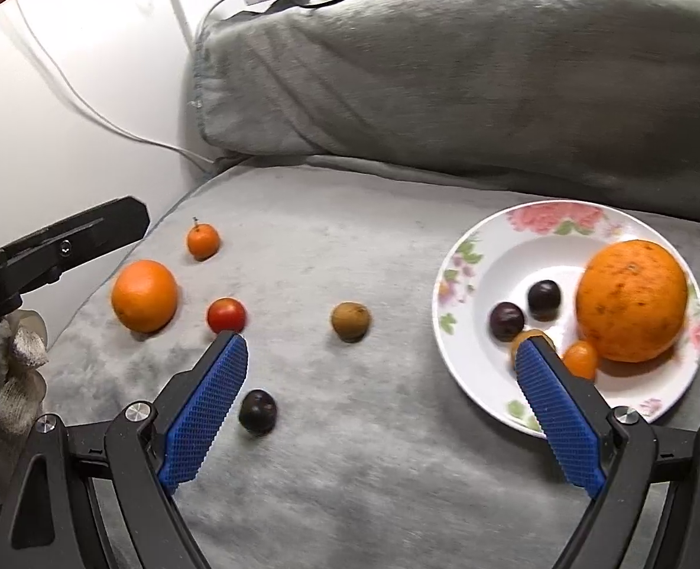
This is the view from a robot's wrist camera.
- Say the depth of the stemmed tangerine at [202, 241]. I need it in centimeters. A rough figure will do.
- Approximately 36 cm.
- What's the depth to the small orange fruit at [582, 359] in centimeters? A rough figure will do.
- Depth: 17 cm.
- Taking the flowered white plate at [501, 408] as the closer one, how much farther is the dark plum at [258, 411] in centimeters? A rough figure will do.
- About 5 cm.
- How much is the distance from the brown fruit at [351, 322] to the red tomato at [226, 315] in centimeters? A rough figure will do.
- Somewhere around 10 cm.
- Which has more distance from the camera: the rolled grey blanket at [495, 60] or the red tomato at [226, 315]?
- Farther: the red tomato
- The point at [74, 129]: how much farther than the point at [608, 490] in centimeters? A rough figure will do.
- Just about 27 cm.
